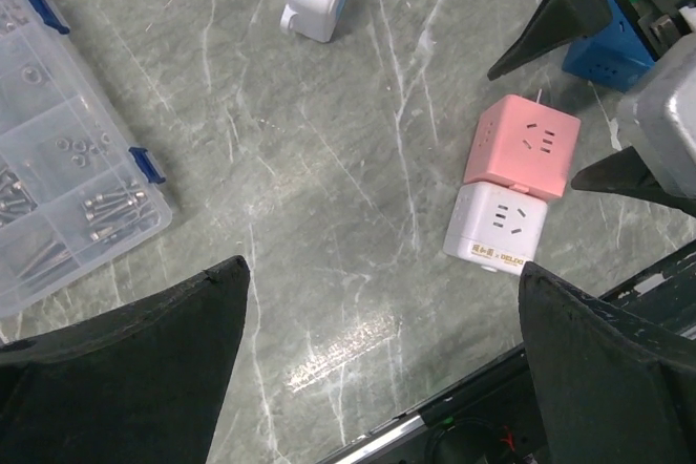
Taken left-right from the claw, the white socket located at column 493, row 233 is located seventy millimetres to the right.
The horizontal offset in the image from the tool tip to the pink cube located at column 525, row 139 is ninety millimetres to the right.
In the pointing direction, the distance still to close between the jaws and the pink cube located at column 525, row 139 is one hundred sixty millimetres.
